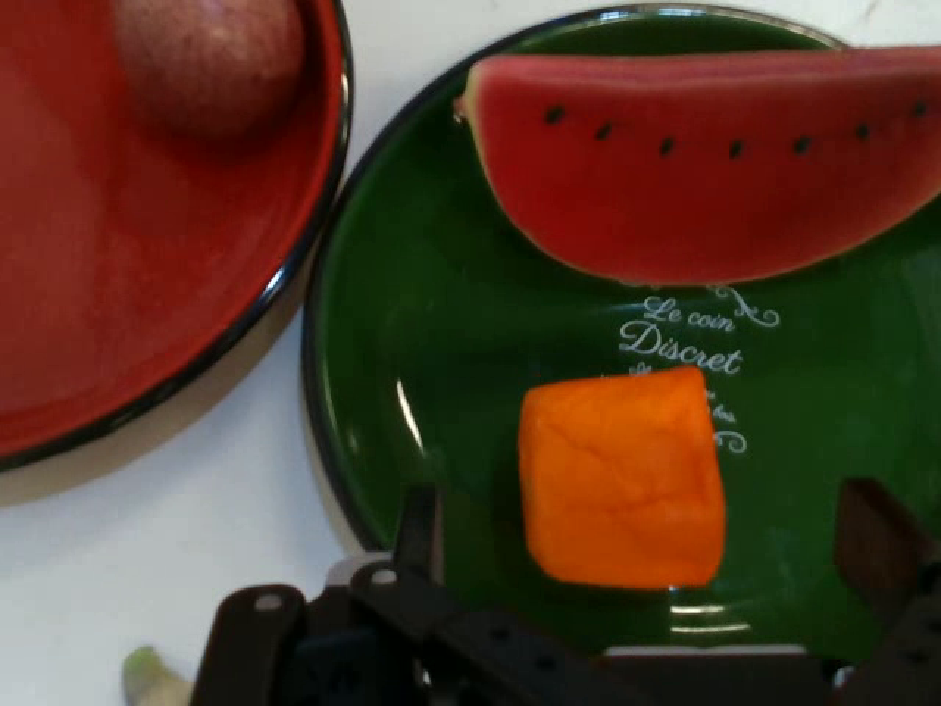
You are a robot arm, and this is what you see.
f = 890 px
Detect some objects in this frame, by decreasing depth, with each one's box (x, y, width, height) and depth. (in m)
1. red plate: [0, 0, 351, 468]; 0.304 m
2. green plate: [303, 6, 638, 653]; 0.289 m
3. watermelon slice: [457, 47, 484, 238]; 0.250 m
4. orange block: [519, 366, 207, 224]; 0.218 m

